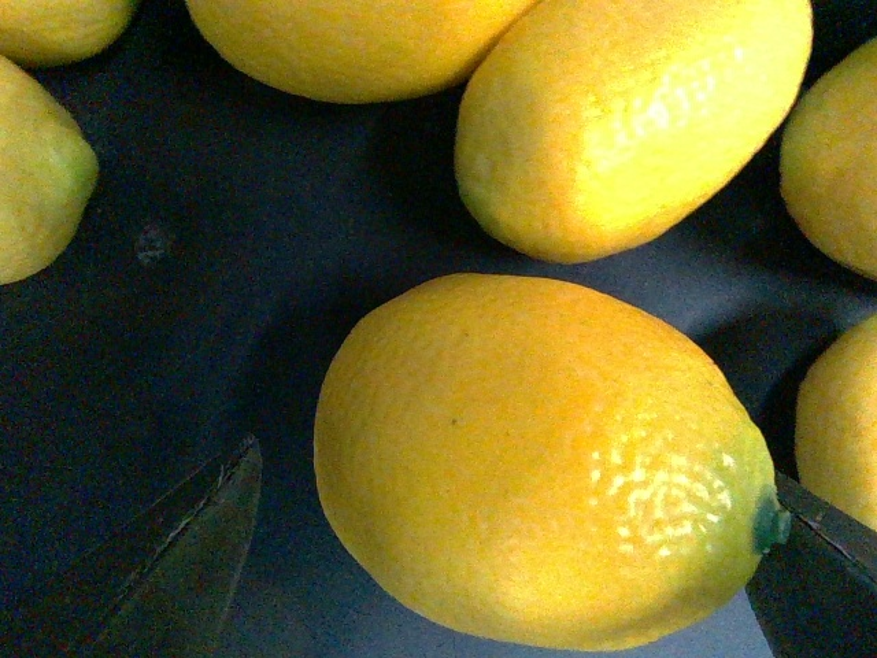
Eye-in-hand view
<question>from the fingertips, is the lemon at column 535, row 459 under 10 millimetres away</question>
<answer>no</answer>
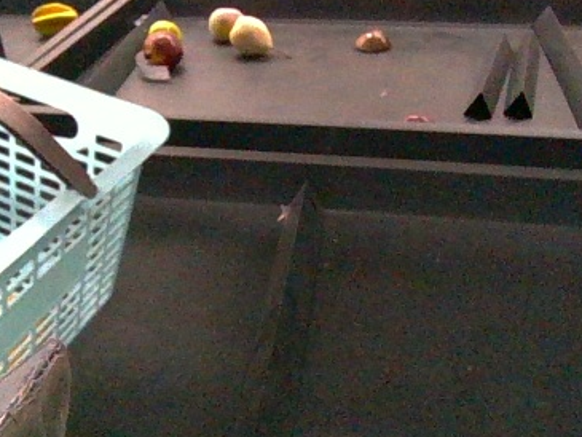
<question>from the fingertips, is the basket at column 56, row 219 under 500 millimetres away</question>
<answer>yes</answer>
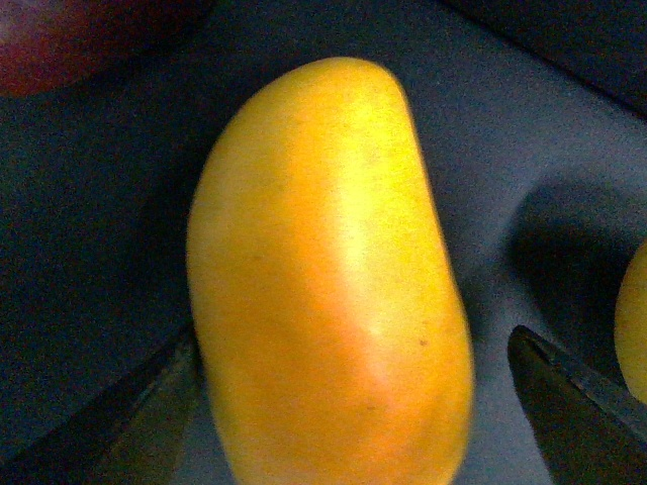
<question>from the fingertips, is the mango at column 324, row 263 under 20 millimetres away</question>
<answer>no</answer>
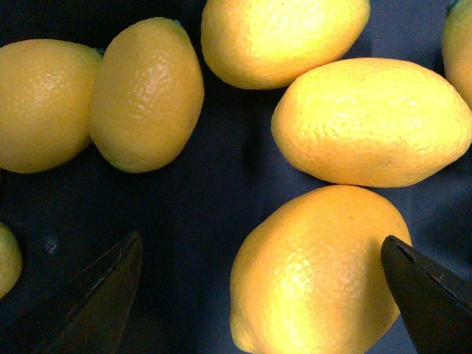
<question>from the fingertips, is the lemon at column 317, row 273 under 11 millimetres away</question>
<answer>no</answer>
